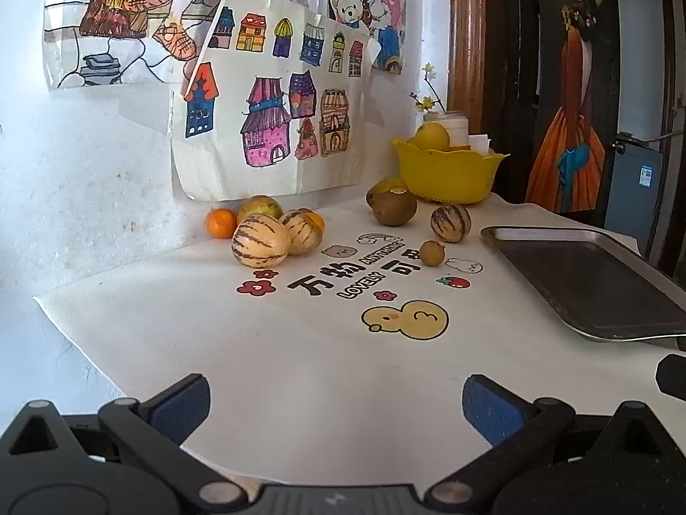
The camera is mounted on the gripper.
**Question:** Is the width of the brown kiwi larger than 0.03 meters? True or false?
**Answer:** true

**Question:** Hey, how would you shift the brown kiwi at (x=394, y=207) so it ends up where the yellow bowl at (x=445, y=173) is? Use the camera's left/right, up/down and forward/back. Give it in meters.
**Answer:** right 0.103 meters, up 0.080 meters and forward 0.112 meters

